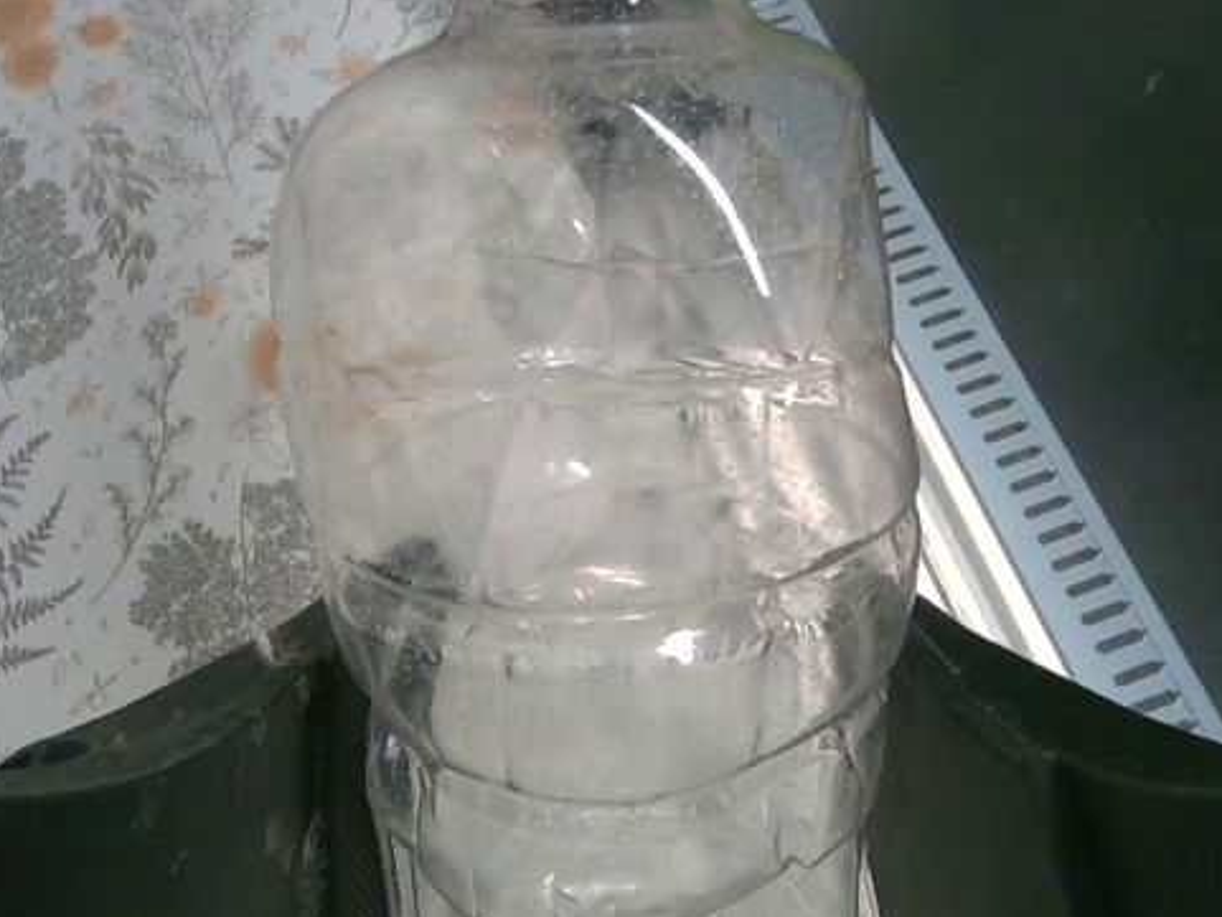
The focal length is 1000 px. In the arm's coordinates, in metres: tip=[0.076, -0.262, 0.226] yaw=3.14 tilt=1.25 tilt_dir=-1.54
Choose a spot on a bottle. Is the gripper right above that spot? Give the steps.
Bottle: at (593, 392)
Spot straight below the gripper: (634, 569)
Offset right in the picture ≈ 0.006 m (as if seen from straight overhead; perspective puts the point's pixel left of the landing spot)
Offset up in the picture ≈ -0.006 m (as if seen from straight overhead; perspective puts the point's pixel above the landing spot)
Picture right, in the arm's axes = (cos(yaw), sin(yaw)) = (cos(3.14), sin(3.14)) = (-1.000, 0.002)
Picture up, in the arm's axes = (-sin(yaw), cos(yaw)) = (-0.002, -1.000)
Move = offset right × picture right + offset up × picture up = 0.006 × (-1.000, 0.002) + (-0.006) × (-0.002, -1.000) = (-0.006, 0.006) m
New position = tip + move = (0.076, -0.262) + (-0.006, 0.006) = (0.070, -0.256) m
Length of the move = √((-0.006)² + 0.006²) = 0.008 m
Lined up (within 0.02 m)? 0.008 < 0.02, so yes
